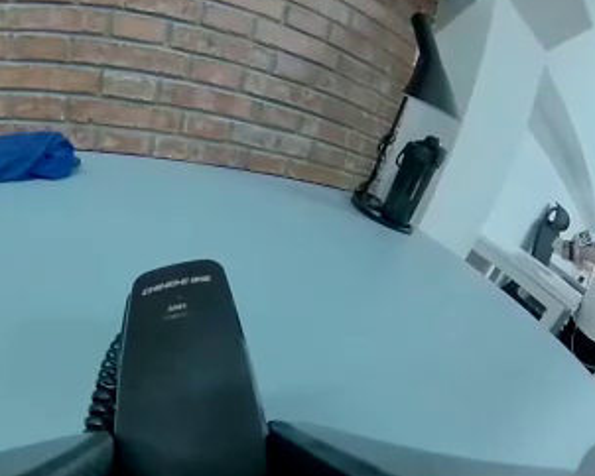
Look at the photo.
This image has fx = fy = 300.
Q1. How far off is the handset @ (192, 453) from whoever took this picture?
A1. Roughly 7.9 cm from the viewpoint.

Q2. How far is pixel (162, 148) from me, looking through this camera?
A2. Looks like 60.6 cm.

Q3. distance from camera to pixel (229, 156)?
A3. About 70.7 cm.

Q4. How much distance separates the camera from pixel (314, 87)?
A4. That's 74.9 cm.

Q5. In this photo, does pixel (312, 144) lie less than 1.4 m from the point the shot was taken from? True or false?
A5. true

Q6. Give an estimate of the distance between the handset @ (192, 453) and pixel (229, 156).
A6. Roughly 69.6 cm.

